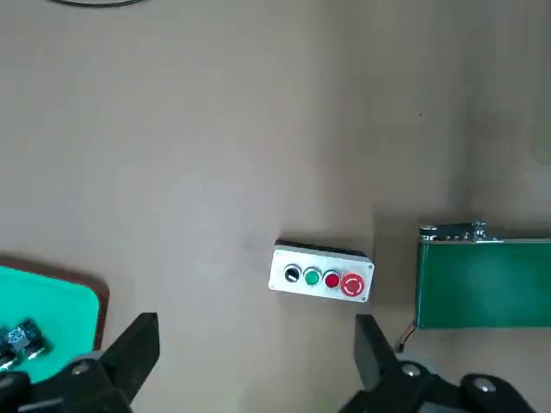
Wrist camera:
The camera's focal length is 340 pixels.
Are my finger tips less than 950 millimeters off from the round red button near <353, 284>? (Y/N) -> Y
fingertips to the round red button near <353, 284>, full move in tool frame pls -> 126 millimeters right, 116 millimeters down, 375 millimeters forward
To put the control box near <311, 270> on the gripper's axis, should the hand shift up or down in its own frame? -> down
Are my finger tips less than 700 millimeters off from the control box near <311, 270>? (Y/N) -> Y
